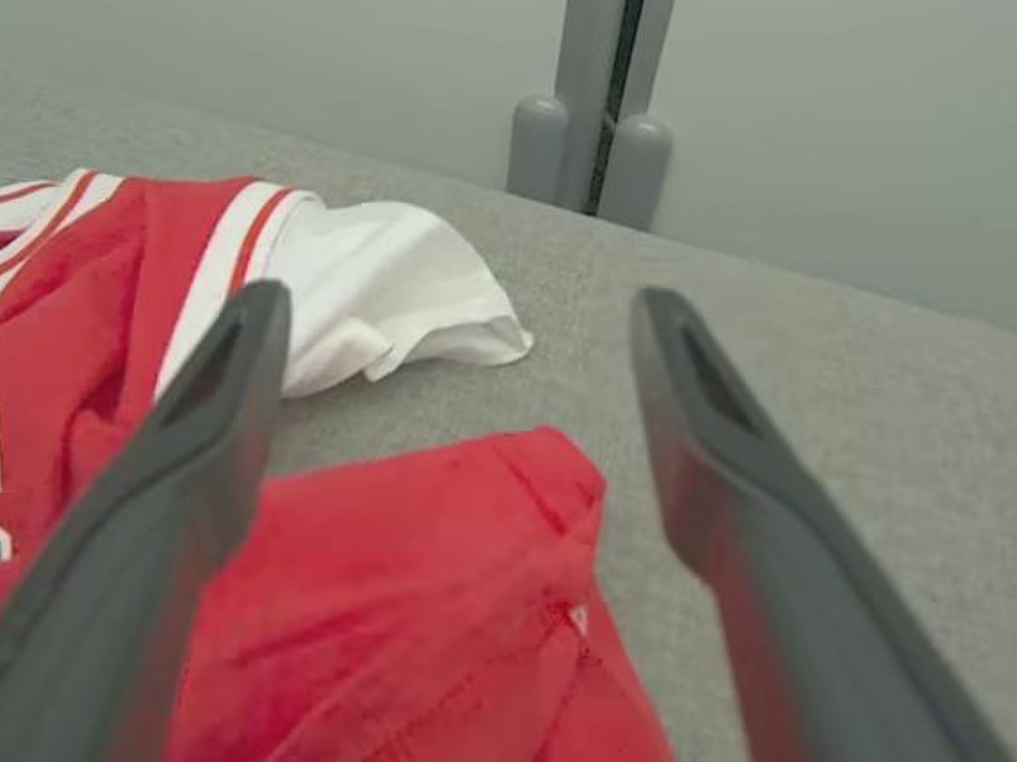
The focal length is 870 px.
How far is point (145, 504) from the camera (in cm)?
7.2
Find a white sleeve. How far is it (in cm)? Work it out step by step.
Position in the image: (399, 298)
Edge pixels: (379, 202), (404, 362)
Size in pixels = √((404 - 379)² + (362 - 202)²) = 162 px
Actual size ≈ 4.5 cm
Depth = focal length × actual size / size in pixels = 870 × 4.5 / 162 = 24.2 cm
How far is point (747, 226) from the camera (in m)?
0.612
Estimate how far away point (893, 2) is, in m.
0.481
